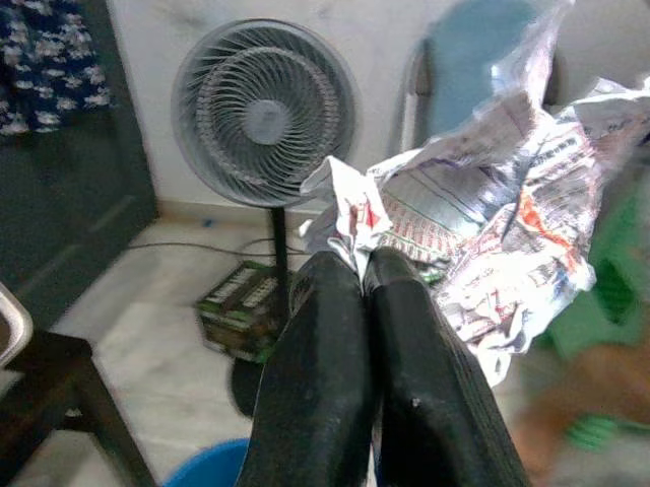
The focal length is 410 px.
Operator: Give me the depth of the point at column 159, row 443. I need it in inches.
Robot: About 33.9 inches.
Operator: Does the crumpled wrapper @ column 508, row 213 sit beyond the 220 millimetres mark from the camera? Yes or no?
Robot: No.
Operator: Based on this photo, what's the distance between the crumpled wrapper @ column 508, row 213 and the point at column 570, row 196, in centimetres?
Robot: About 2.2 centimetres.
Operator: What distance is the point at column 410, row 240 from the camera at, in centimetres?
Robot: About 12.9 centimetres.
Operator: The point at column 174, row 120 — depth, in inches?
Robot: About 21.8 inches.
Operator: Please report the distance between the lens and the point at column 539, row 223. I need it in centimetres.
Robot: About 13.7 centimetres.
